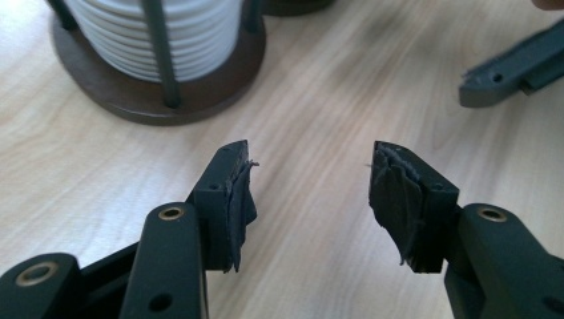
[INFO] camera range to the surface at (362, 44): 7.8 in
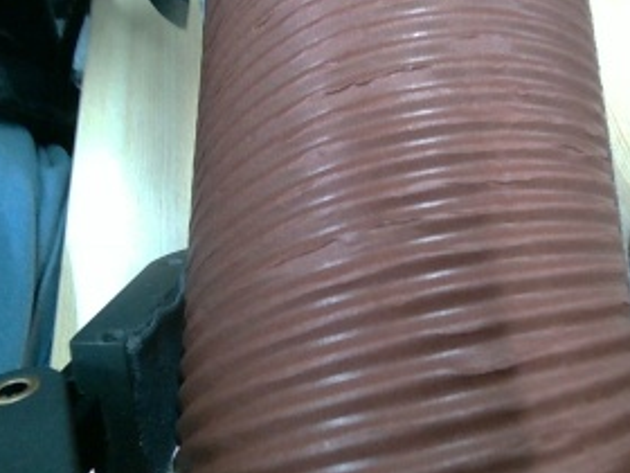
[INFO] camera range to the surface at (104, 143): 10.6 in
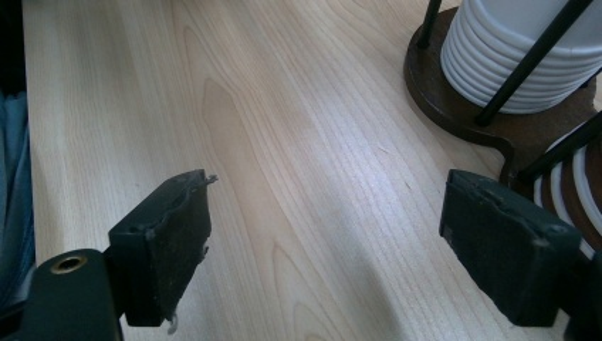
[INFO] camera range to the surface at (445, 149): 7.1 in
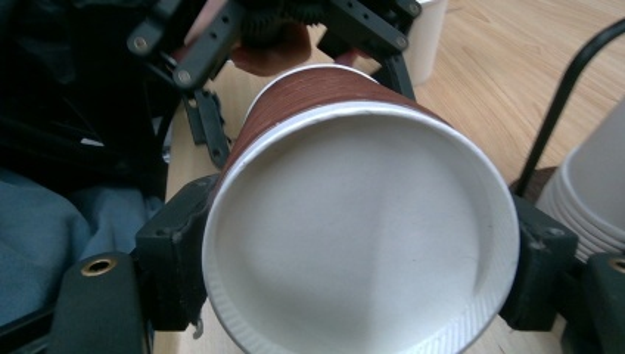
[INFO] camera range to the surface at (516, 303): 2.7 in
